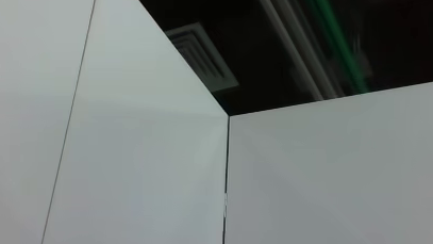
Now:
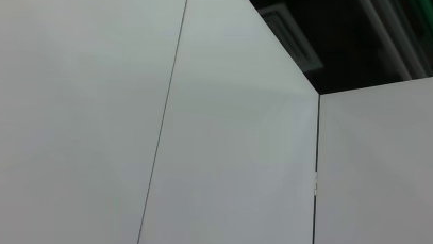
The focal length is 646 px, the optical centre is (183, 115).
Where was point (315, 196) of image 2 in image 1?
[224, 218]
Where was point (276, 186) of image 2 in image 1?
[184, 210]
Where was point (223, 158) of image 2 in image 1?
[129, 183]
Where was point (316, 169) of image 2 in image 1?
[225, 191]
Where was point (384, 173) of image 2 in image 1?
[290, 193]
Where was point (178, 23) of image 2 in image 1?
[80, 47]
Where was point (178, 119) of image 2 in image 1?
[80, 146]
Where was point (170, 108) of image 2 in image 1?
[72, 134]
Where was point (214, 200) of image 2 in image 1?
[119, 227]
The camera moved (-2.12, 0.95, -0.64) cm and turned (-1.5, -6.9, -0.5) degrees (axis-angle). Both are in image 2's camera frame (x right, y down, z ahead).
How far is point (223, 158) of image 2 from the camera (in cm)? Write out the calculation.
Match in image 1: (129, 183)
Lens distortion: small
With the camera's turn undone = (129, 183) rotated by (1.5, 6.9, 0.5) degrees = (206, 166)
Disparity in x = 206 - 223 = -17 px
Pixels from centre = 206 - 183 = 23 px
Depth = (focal length * move right - pixels from centre * move ahead) / disparity = (646 * (-2.12) - 23 * (-0.64)) / (-17) = (-1369.52 - (-14.72)) / (-17) = -1354.8 / (-17) = 79.7 cm
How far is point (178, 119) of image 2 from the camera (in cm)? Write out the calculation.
Match in image 1: (80, 146)
Lens distortion: small
With the camera's turn undone = (80, 146) rotated by (1.5, 6.9, 0.5) degrees = (159, 128)
Disparity in x = 159 - 178 = -19 px
Pixels from centre = 159 - 183 = -24 px
Depth = (focal length * move right - pixels from centre * move ahead) / disparity = (646 * (-2.12) - (-24) * (-0.64)) / (-19) = (-1369.52 - 15.36) / (-19) = -1384.88 / (-19) = 72.9 cm
